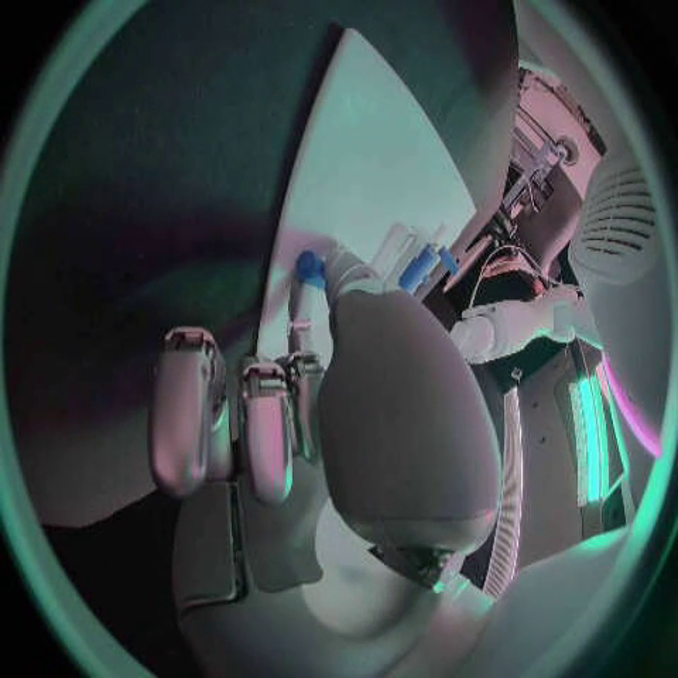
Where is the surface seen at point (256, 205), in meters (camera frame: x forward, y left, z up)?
(0.070, 0.033, 0.046)

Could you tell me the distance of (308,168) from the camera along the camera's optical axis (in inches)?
2.76

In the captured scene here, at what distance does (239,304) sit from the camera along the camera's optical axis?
10.4 centimetres

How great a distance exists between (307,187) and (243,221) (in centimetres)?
3.1

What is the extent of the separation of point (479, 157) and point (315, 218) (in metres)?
0.217

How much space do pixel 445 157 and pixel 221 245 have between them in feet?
0.560

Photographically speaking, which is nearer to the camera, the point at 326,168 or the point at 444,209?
the point at 326,168

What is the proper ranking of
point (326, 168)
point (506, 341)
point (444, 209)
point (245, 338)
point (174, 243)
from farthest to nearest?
point (506, 341) > point (444, 209) > point (245, 338) > point (326, 168) > point (174, 243)

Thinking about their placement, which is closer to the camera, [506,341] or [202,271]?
[202,271]

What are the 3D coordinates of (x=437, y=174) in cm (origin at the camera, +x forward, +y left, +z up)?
(12.5, -8.7, 11.2)

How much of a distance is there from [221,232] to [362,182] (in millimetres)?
77

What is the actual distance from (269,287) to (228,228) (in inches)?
1.68

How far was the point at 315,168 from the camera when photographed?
7.2 centimetres

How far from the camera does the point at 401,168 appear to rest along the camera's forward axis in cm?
10.1

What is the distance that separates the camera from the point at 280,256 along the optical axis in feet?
0.319

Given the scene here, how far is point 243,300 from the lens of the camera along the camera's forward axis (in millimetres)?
104

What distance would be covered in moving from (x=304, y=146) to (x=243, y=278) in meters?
0.061

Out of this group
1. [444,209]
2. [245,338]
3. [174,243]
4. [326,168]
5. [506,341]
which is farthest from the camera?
[506,341]

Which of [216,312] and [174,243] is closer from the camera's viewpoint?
[174,243]

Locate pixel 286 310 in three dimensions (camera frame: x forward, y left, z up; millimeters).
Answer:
(137, 36, 17)

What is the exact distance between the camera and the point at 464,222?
0.914ft

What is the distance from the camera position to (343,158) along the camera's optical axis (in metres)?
0.076

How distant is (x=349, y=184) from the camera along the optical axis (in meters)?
0.090
